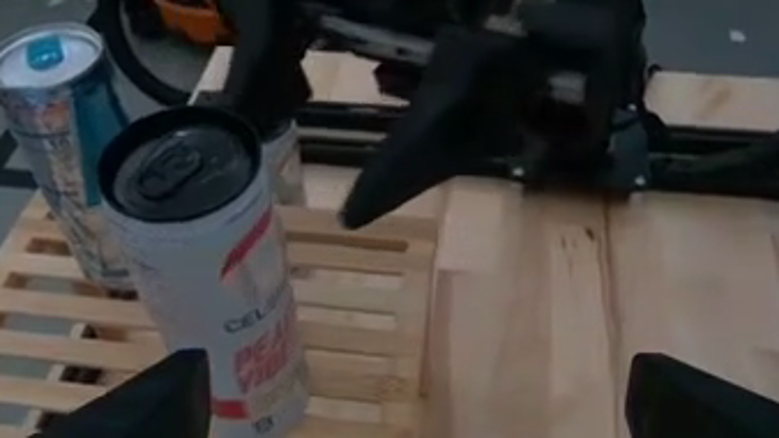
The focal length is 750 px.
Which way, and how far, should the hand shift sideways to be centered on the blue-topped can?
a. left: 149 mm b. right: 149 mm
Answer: a
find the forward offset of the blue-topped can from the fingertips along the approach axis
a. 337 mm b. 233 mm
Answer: b
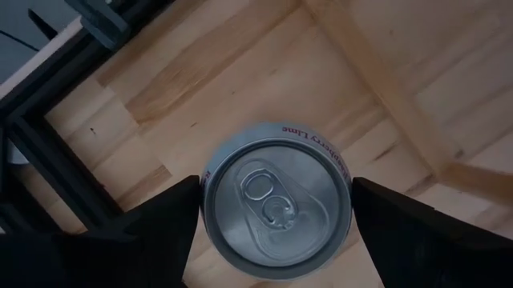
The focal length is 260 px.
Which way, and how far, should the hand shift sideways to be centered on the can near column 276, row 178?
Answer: Left: 3 mm
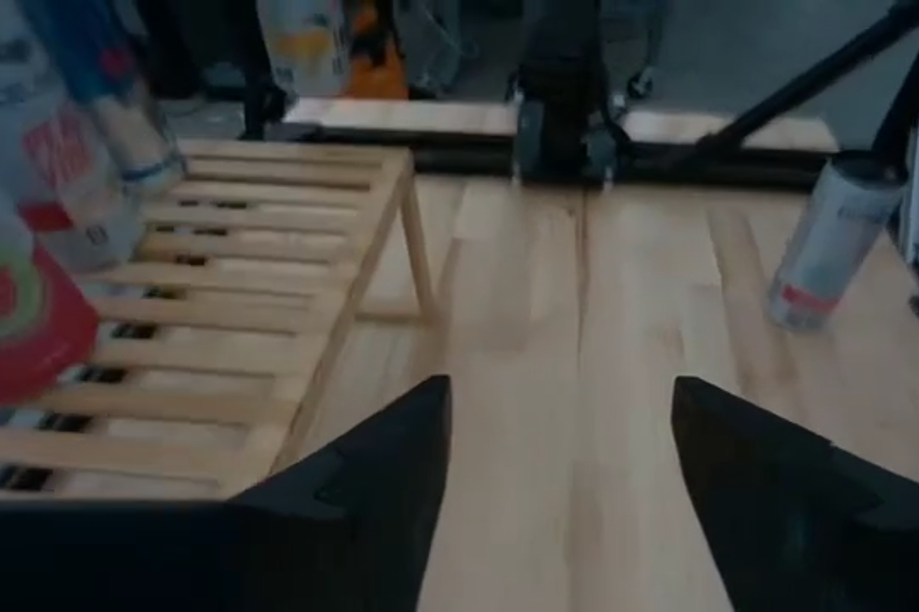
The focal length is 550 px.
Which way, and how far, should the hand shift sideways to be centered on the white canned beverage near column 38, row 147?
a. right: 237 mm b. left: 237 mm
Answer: b
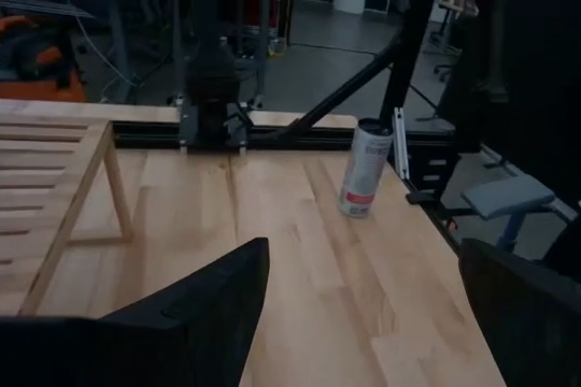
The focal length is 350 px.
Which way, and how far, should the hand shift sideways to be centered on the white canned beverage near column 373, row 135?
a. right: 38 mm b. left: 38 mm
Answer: a
